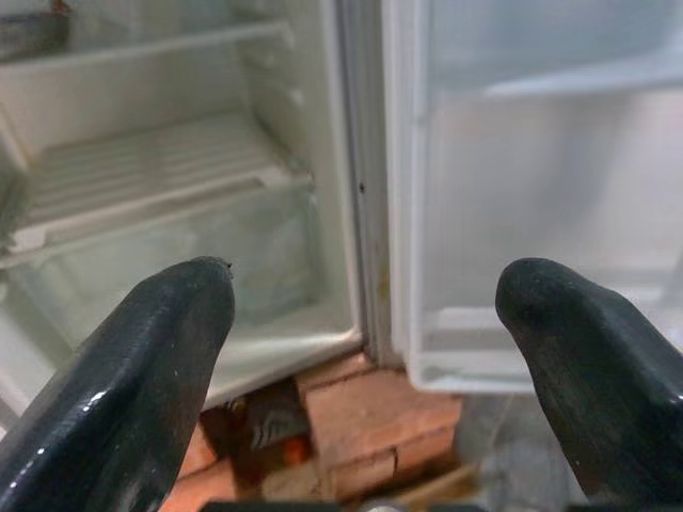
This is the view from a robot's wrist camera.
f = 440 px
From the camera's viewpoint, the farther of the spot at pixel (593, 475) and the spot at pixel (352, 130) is the spot at pixel (352, 130).
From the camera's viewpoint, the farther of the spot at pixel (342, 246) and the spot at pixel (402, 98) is the spot at pixel (342, 246).
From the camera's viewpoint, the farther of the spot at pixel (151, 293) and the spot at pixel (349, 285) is the spot at pixel (349, 285).
